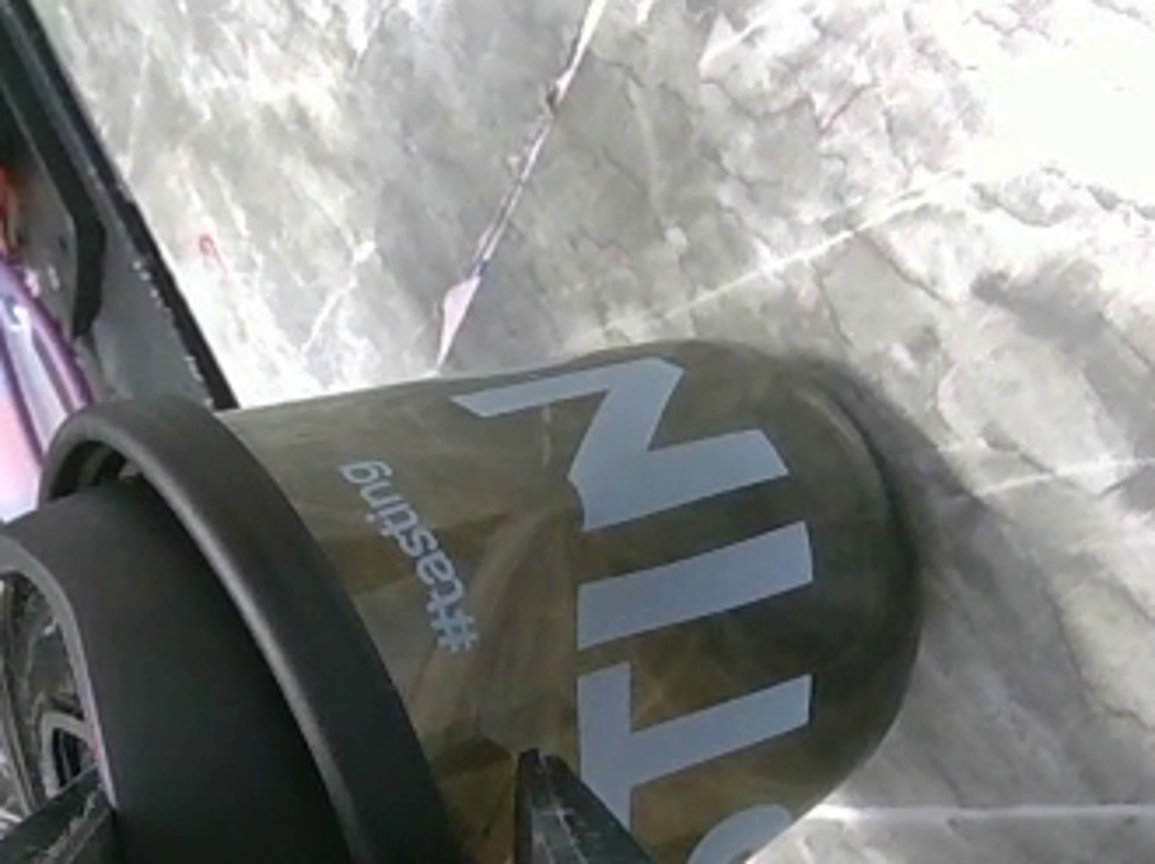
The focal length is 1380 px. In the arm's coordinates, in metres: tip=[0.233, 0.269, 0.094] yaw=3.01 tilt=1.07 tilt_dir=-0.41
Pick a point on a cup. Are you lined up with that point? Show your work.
Cup: pixel (635, 589)
Going straight down, the gripper lands at: (888, 573)
Error right in the image: about 0.007 m (measured parallel to the ground, though from here the point appears left of the landing spot)
Error up in the image: about 0.020 m
Image right, in the arm's axes = (cos(yaw), sin(yaw)) = (cos(3.01), sin(3.01)) = (-0.991, 0.131)
Image up, in the arm's axes = (-sin(yaw), cos(yaw)) = (-0.131, -0.991)
Move = error right * image right + error up * image up = 0.007 * (-0.991, 0.131) + 0.020 * (-0.131, -0.991) = (-0.010, -0.019) m
New position = tip + move = (0.233, 0.269) + (-0.010, -0.019) = (0.223, 0.250) m
Length of the move = sqrt((-0.010)^2 + (-0.019)^2) = 0.021 m
Lined up (within 0.02 m)? 0.021 >= 0.02, so no
